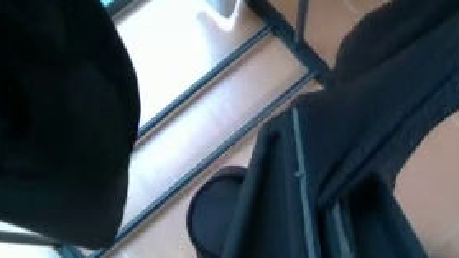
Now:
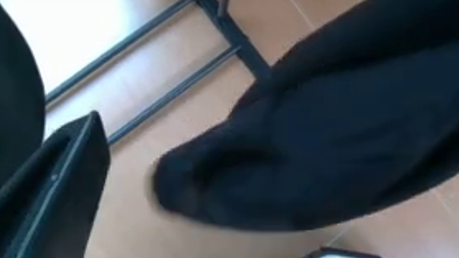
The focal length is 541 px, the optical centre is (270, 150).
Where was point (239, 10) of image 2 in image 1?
[314, 36]
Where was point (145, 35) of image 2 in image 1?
[227, 67]
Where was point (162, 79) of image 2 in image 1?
[245, 108]
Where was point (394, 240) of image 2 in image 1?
out of view
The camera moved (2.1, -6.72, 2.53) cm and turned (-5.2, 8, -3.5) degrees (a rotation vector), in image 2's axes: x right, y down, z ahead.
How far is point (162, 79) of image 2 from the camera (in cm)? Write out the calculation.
In image 1: (245, 108)
Lens distortion: small
Corrected for the turn = (245, 108) rotated by (5.2, -8, 3.5) degrees = (172, 53)
Parallax in y = 53 - 79 = -26 px
Pixels from centre = 53 - 150 = -97 px
Depth = (focal length * move down - pixels from centre * move ahead) / parallax = (541 * (-6.72) - (-97) * 2.53) / (-26) = (-3635.52 - (-245.41)) / (-26) = -3390.11 / (-26) = 130.4 cm
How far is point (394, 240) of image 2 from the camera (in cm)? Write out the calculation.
In image 1: out of view, so can't triangulate
Depth by eye: about 133.8 cm
